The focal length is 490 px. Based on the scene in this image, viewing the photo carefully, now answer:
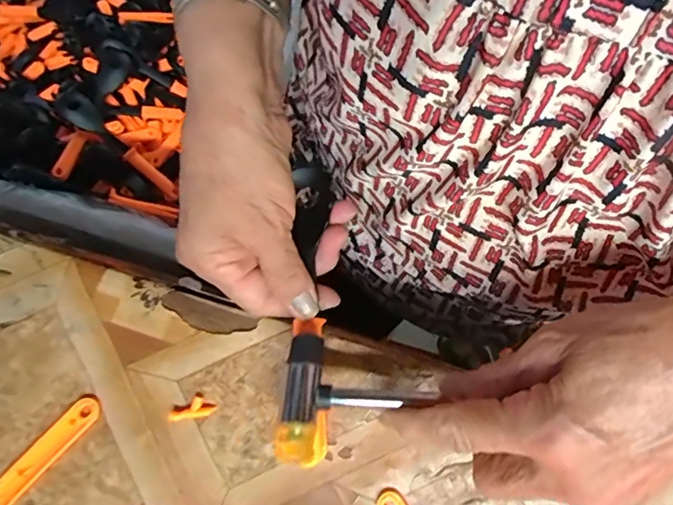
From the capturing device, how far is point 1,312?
1.008ft

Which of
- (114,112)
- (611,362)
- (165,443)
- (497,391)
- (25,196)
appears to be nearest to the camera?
(611,362)

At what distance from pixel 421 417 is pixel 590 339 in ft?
0.272

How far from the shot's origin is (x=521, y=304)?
0.269 metres

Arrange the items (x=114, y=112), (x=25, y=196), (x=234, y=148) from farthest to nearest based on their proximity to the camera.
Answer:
(x=114, y=112)
(x=25, y=196)
(x=234, y=148)

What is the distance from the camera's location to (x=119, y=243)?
0.548m

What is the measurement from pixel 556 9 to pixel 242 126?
15.0cm

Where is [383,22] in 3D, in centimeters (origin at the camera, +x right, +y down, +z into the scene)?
(1.9, -8.9, 18.7)

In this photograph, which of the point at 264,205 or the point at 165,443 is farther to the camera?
the point at 165,443

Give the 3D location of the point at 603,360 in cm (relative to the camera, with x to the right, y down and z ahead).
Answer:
(10.1, 4.1, 17.6)

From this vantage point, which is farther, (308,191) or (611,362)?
(308,191)

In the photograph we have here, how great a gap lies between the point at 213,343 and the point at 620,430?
21.0 centimetres

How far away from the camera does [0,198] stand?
563 mm

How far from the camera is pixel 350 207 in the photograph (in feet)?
0.953

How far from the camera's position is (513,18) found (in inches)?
6.13

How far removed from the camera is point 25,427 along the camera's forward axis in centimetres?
29.5

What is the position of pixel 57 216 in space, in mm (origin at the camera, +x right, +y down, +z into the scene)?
(-286, -38, 549)

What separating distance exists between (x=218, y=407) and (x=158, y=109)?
0.485 m

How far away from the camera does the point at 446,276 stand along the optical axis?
29.3 centimetres

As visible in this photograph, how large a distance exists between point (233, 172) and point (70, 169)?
0.445 meters

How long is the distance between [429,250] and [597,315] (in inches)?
4.40

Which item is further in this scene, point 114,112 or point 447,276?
point 114,112

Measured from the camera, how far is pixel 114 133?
0.626m
